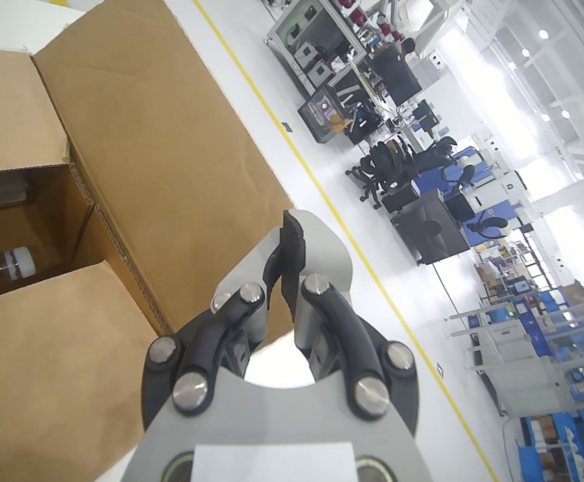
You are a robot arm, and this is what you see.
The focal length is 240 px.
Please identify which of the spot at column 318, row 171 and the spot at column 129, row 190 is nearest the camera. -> spot at column 129, row 190
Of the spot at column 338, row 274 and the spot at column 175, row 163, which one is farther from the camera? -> spot at column 175, row 163
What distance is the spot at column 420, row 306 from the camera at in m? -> 2.678
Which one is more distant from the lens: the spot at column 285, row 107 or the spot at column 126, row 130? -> spot at column 285, row 107
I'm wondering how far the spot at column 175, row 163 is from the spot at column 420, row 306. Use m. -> 3.021
